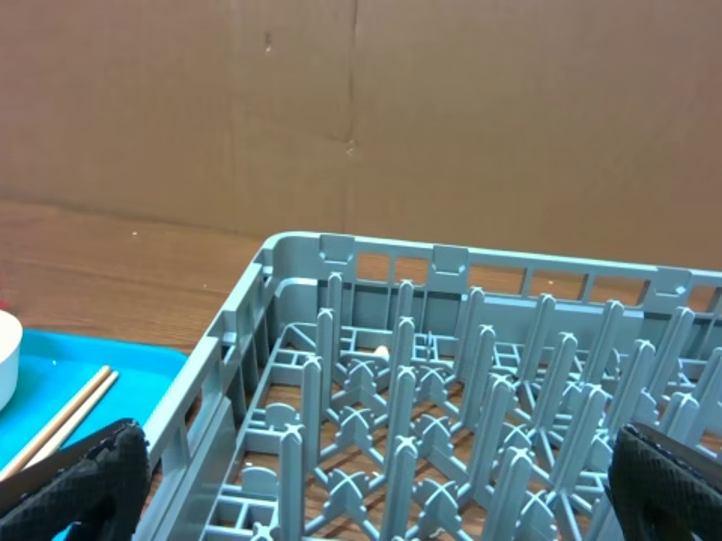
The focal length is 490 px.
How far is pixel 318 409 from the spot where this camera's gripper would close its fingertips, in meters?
0.192

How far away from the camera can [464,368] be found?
1.285 feet

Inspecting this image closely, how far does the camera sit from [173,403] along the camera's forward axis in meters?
0.222

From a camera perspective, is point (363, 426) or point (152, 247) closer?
point (363, 426)

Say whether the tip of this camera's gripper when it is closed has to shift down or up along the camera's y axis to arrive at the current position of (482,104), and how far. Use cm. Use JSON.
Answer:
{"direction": "up", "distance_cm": 22.0}

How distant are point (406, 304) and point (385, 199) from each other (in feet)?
0.882

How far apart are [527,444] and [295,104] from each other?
0.451 m

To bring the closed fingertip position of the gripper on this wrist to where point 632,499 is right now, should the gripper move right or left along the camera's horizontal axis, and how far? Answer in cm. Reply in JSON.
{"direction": "right", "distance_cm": 4.6}

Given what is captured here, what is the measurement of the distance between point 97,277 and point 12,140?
31.6 centimetres

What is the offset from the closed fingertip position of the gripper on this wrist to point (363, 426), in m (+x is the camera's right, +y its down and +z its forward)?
(-0.001, 0.067, 0.223)

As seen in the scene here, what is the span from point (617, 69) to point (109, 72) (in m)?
0.596

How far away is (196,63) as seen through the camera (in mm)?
588

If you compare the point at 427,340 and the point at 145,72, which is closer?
the point at 427,340

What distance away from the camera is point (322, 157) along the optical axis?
0.603 metres

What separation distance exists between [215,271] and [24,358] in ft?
0.687

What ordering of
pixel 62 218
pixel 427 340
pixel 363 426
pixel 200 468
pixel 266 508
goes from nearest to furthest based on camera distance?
1. pixel 200 468
2. pixel 266 508
3. pixel 363 426
4. pixel 427 340
5. pixel 62 218

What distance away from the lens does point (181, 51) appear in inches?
23.06

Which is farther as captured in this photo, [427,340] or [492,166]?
[492,166]

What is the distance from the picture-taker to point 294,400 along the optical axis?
0.380 m

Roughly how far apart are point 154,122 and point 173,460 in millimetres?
518

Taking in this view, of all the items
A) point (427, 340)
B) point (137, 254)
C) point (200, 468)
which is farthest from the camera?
point (137, 254)

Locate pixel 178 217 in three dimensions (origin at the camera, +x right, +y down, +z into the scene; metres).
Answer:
(-0.252, -0.074, 0.682)

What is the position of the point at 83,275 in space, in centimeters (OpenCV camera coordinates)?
(-29.8, 0.6, 53.3)

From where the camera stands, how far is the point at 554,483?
299 mm

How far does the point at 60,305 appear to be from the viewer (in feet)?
1.565

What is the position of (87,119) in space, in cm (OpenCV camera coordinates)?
(-35.9, -19.9, 64.9)

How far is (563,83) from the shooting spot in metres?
0.513
